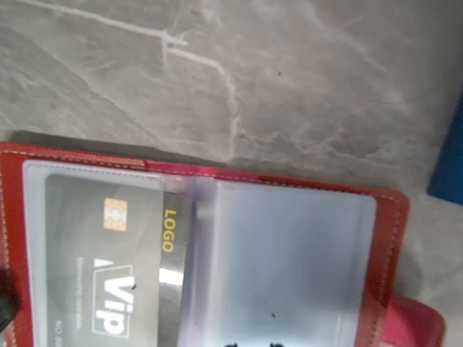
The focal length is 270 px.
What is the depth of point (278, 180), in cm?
10.5
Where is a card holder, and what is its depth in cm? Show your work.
Pixel: (294, 244)
Opposite edges: (0, 266), (385, 313)
Span in the image = sqrt((385 - 0)^2 + (313 - 266)^2) = 388 px
Real span: about 15.6 cm
Distance = focal length * real span / span in the image = 270 * 15.6 / 388 = 10.9 cm
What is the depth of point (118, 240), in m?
0.10
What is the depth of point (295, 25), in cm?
9.7
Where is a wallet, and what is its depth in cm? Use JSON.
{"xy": [159, 261], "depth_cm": 10.2}
